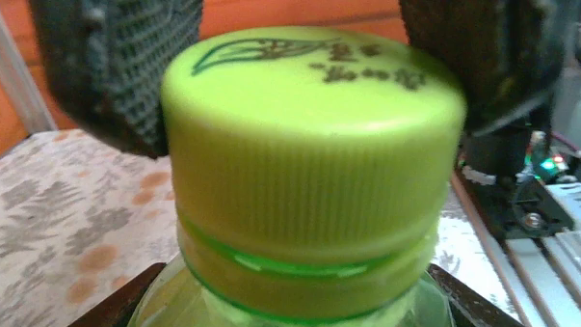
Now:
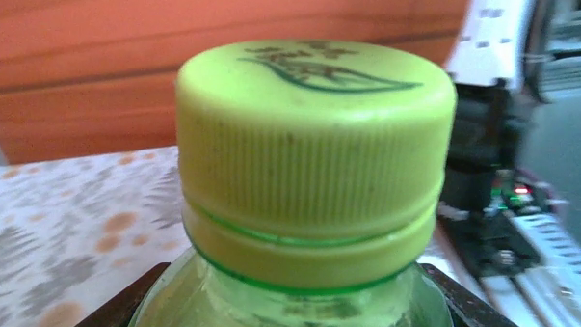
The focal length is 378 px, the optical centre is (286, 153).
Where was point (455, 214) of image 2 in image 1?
[483, 179]
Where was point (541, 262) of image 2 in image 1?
[574, 228]
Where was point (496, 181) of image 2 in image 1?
[530, 148]
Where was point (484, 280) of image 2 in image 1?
[508, 242]
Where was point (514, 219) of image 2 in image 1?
[546, 186]
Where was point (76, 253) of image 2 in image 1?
[115, 205]
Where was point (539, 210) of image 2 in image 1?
[574, 179]
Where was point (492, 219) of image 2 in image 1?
[522, 184]
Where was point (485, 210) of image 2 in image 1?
[516, 176]
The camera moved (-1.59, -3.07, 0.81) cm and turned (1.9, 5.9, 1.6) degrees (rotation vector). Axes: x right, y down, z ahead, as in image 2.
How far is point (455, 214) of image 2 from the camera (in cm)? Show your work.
Match in image 1: (483, 179)
Lens distortion: small
Without the rotation = (483, 179) rotated by (-1.9, -5.9, -1.6) degrees = (437, 185)
Shift in y = 185 − 214 = -29 px
Pixels from centre = 185 − 153 = 32 px
Depth = (focal length × move down − pixels from centre × move ahead) ÷ shift = (378 × (-3.07) − 32 × 0.81) ÷ (-29) = (-1160.46 − 25.92) ÷ (-29) = -1186.38 ÷ (-29) = 40.9 cm
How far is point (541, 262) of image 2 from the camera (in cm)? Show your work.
Match in image 1: (574, 228)
Lens distortion: small
Without the rotation = (574, 228) rotated by (-1.9, -5.9, -1.6) degrees = (520, 228)
Shift in y = 228 − 262 = -34 px
Pixels from centre = 228 − 153 = 75 px
Depth = (focal length × move down − pixels from centre × move ahead) ÷ shift = (378 × (-3.07) − 75 × 0.81) ÷ (-34) = (-1160.46 − 60.75) ÷ (-34) = -1221.21 ÷ (-34) = 35.9 cm
